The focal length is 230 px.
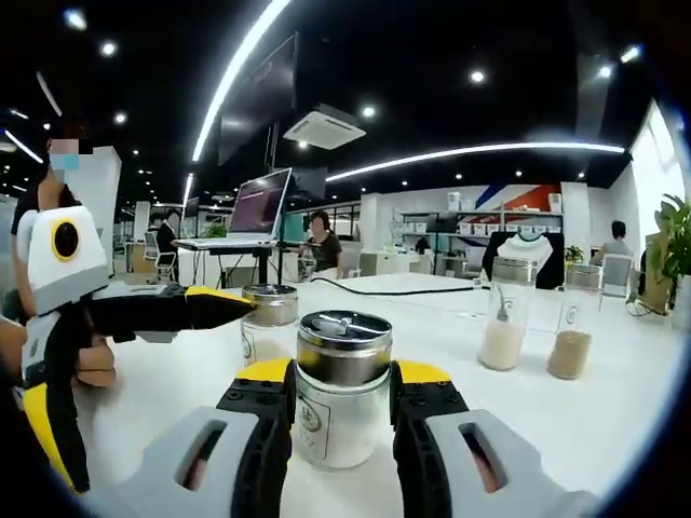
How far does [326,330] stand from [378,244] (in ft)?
18.067

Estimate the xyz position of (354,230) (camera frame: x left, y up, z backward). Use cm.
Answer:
(-27.7, 70.7, -564.2)

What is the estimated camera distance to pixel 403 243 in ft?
17.470

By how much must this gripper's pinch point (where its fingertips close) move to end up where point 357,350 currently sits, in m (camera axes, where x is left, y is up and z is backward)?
(0.006, 0.019, 0.043)

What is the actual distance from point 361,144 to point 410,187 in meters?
1.891

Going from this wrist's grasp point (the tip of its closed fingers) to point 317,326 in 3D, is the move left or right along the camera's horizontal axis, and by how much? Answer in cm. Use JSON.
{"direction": "left", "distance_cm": 2.3}

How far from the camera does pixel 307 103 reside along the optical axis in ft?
8.776

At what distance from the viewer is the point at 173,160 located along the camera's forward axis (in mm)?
3737

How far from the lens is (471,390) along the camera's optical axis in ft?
0.519

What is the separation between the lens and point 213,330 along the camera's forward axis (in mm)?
262

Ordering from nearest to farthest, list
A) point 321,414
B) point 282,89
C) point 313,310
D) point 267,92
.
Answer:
1. point 321,414
2. point 313,310
3. point 282,89
4. point 267,92

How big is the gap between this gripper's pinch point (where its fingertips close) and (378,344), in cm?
4.4

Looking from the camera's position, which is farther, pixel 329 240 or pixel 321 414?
pixel 329 240

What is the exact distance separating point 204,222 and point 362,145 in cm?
450.4

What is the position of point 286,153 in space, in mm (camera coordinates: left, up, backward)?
(1164, 2154, -4225)

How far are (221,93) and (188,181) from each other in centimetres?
395.6

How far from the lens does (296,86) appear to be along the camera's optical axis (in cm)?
49.0

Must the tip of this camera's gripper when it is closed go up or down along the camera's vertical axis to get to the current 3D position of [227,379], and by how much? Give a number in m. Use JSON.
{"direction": "down", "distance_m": 0.052}

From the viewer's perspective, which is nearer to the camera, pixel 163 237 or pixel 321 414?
pixel 321 414

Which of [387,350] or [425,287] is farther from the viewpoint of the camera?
[425,287]

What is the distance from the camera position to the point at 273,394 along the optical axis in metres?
0.070

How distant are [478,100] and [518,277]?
10.881 feet

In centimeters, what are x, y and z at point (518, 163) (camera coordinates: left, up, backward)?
(-371.6, 202.3, -345.3)

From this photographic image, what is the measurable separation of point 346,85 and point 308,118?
2.184 feet

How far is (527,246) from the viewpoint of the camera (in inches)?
31.97

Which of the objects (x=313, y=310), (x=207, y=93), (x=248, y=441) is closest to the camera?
(x=248, y=441)

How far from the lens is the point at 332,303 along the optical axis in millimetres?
468
